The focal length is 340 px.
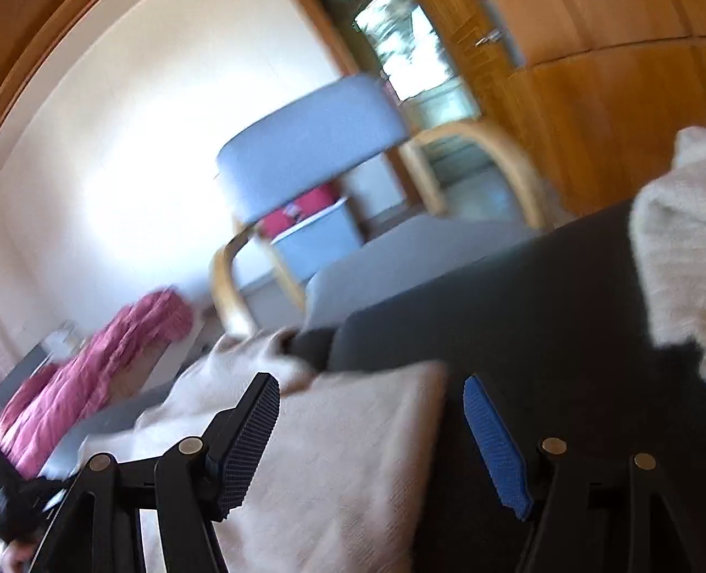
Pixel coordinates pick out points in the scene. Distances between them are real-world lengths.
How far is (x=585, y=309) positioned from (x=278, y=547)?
0.26 m

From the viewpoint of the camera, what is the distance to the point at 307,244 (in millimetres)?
2125

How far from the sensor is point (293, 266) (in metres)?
2.19

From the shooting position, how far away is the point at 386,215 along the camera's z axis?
2.46 meters

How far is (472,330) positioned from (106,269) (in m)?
3.30

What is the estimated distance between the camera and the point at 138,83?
1907 millimetres

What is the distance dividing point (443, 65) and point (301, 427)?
10.195 ft

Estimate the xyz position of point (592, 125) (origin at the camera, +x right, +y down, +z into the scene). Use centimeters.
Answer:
(76.8, -52.8, 80.3)

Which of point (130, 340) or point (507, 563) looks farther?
point (130, 340)

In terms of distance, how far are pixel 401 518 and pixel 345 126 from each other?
31.14 inches

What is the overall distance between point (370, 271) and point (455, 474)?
519mm

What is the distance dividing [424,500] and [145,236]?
2.95 m

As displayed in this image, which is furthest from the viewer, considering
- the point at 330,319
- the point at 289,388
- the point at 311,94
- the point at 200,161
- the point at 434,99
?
the point at 434,99

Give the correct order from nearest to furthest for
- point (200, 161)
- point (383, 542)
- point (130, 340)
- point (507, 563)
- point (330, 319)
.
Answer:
point (507, 563) < point (383, 542) < point (330, 319) < point (130, 340) < point (200, 161)

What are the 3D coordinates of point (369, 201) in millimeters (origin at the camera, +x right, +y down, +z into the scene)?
(118, -625, 2427)

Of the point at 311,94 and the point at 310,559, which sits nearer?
the point at 310,559

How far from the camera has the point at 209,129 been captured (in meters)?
2.13

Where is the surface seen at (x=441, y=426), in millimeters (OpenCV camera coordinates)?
(54, 86, 191)

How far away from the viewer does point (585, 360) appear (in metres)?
0.17

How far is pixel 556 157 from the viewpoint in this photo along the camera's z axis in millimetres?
1155

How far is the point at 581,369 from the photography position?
16.5cm

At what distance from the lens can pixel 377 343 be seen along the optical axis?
0.30m

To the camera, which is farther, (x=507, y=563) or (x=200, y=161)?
(x=200, y=161)
